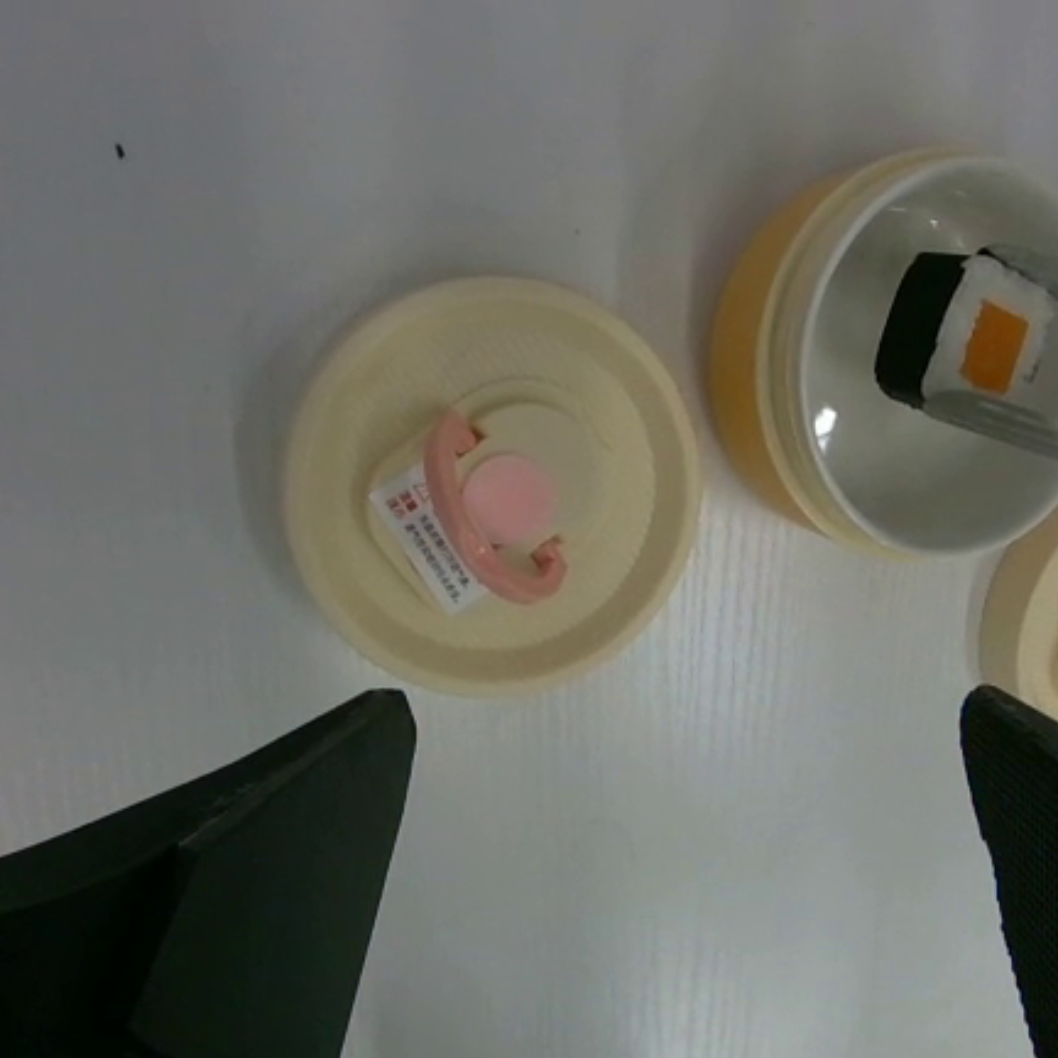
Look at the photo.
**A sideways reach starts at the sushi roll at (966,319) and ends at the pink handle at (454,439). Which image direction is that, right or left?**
left

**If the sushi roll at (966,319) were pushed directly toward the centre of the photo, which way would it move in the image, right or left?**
left

